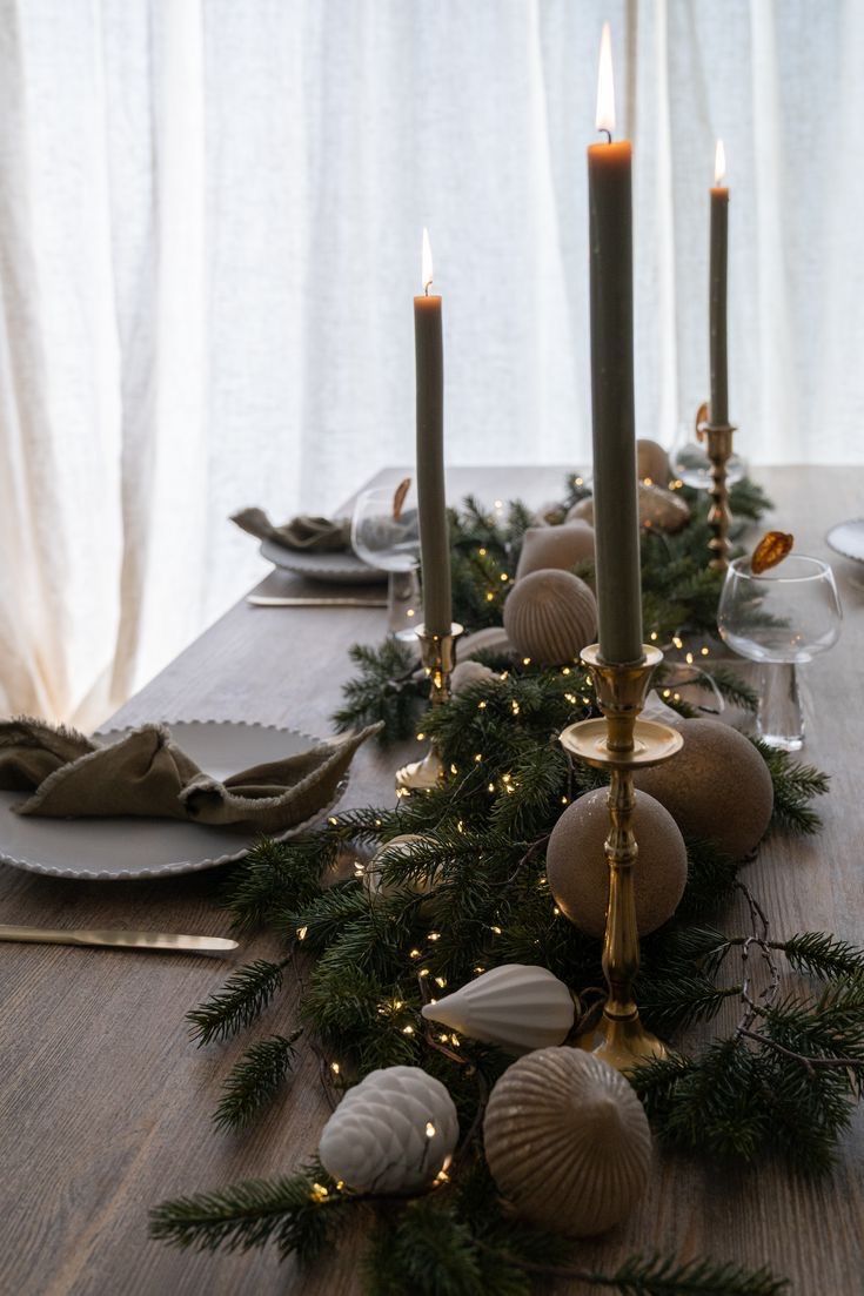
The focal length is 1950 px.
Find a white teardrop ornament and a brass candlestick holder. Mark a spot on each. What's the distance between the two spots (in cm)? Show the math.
White teardrop ornament: at (509, 1008), depth: about 99.8 cm
Brass candlestick holder: at (623, 851), depth: about 98.0 cm
Offset in the image plane: about 10.0 cm
Depth offset = 99.8 - 98.0 = 1.8 cm
Straight-line distance = sqrt(offset in the image plane^2 + depth offset^2) = sqrt(10.0^2 + 1.8^2) = 10.2 cm
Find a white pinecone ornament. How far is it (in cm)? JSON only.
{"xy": [390, 1132], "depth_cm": 91.0}
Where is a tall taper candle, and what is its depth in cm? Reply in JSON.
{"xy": [614, 382], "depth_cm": 89.8}
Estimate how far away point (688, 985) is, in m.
1.065
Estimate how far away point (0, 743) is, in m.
1.348
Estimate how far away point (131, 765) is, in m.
1.307
